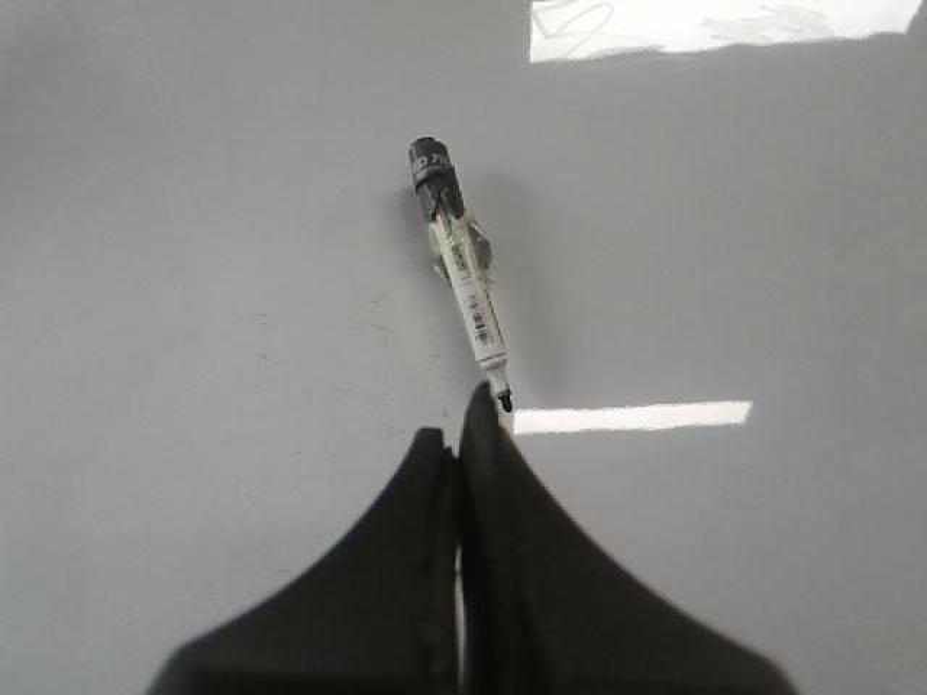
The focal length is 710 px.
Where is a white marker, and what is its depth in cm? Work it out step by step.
Pixel: (461, 252)
Edges: (431, 137), (501, 403)
Size in pixels = sqrt((501 - 431)**2 + (403 - 137)**2) = 275 px
True size ~ 13.2 cm
Depth = focal length * true size / size in pixels = 710 * 13.2 / 275 = 34.1 cm
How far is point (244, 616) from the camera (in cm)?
6.5
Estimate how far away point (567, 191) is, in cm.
36.8
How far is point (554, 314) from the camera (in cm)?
35.4
